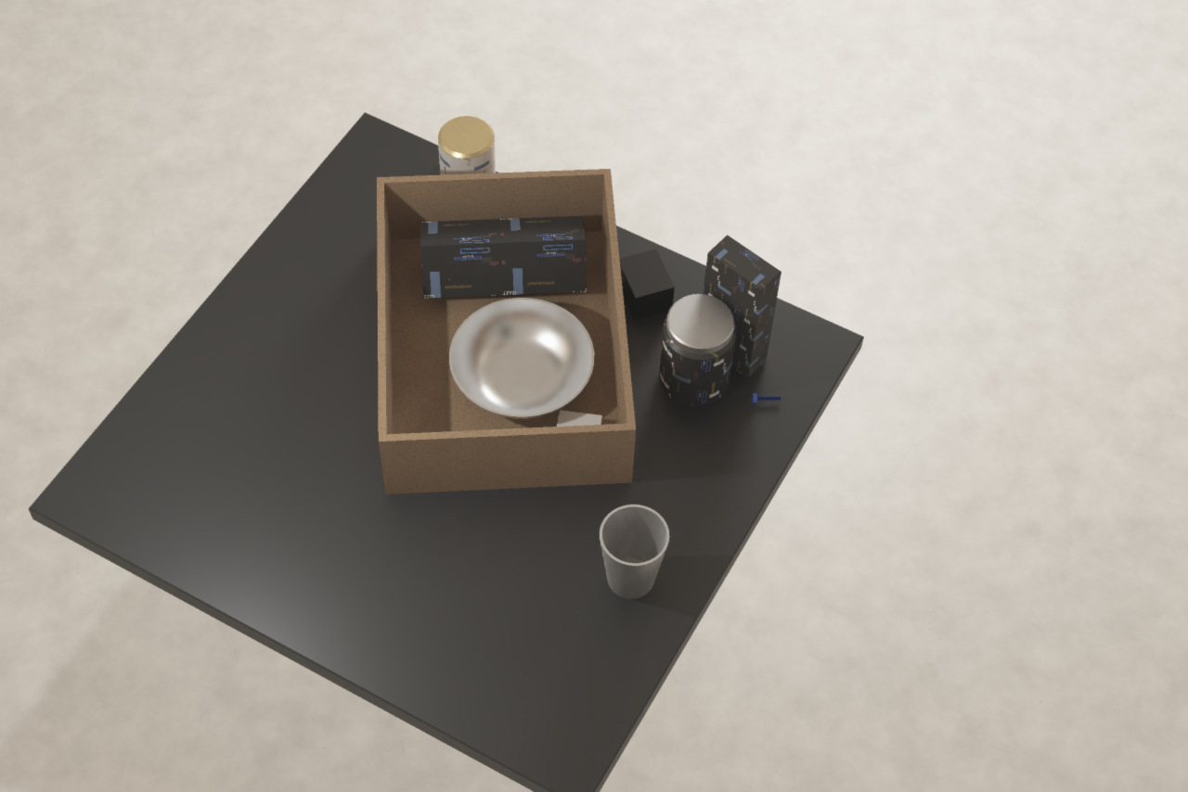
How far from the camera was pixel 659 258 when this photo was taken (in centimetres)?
242.9

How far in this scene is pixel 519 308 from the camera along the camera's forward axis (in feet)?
7.839

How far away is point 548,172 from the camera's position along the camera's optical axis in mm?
2413

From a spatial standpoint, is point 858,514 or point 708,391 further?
point 858,514

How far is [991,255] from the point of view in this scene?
11.871 ft

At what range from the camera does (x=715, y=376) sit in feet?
7.571

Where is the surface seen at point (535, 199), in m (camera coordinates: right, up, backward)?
(-0.077, 0.256, -2.446)

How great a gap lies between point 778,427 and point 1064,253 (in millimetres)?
1480

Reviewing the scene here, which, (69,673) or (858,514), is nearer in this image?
(69,673)

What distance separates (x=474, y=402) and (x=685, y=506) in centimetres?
28.6

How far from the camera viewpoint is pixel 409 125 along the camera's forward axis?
3.768 metres

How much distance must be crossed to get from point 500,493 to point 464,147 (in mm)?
474

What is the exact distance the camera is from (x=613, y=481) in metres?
2.294

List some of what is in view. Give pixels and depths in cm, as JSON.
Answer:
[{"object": "jar", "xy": [697, 350], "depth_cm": 226.0}, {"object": "box", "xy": [744, 299], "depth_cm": 227.1}]

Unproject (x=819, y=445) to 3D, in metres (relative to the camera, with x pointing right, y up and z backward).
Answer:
(0.405, -0.089, -3.369)

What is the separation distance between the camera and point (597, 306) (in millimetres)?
2441

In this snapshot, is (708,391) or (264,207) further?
(264,207)

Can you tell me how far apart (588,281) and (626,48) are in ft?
5.073
